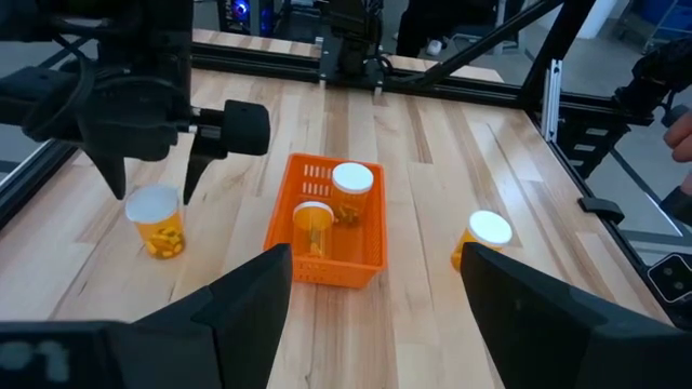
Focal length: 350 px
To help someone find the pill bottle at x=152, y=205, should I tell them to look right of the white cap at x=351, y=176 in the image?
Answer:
No.
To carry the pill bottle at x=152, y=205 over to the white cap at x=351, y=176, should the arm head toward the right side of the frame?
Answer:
Yes.
